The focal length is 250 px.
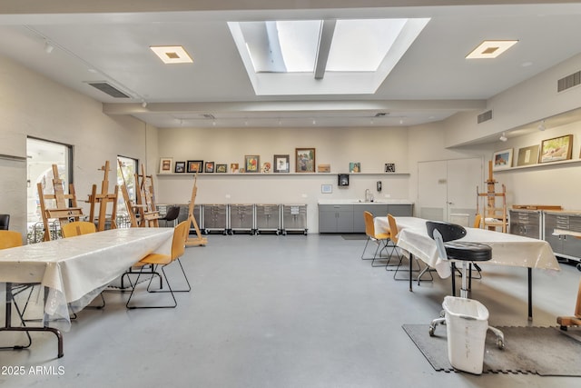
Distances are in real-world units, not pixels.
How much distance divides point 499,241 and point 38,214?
7.08 m

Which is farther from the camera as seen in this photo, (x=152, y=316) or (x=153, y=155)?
(x=153, y=155)

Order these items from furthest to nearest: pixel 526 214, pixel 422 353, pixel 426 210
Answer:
1. pixel 426 210
2. pixel 526 214
3. pixel 422 353

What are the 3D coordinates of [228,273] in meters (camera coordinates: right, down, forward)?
(-1.01, 1.30, 4.11)

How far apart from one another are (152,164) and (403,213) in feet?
27.3

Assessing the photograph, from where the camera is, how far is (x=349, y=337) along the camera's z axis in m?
2.28

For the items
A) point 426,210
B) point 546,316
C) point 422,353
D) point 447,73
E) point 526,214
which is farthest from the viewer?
point 426,210

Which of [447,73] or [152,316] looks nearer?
[152,316]

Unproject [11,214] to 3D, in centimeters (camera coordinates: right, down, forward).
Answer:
(-450, 34, 405)

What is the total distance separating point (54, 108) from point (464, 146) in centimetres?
998

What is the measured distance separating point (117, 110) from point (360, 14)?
19.6 ft

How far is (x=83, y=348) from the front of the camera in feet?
6.98

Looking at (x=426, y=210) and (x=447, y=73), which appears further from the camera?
(x=426, y=210)

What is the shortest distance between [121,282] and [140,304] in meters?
0.83

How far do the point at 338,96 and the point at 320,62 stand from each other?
1245 millimetres

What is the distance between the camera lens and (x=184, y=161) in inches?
340

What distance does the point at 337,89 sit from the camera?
5.56 meters

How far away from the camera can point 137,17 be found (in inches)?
110

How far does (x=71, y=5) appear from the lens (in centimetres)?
268

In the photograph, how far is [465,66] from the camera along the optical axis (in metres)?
4.36

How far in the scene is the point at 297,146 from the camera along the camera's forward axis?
8.59m

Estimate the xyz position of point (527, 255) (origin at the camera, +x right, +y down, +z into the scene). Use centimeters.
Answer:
(230, 60, 243)

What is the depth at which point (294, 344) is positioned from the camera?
2.17 m
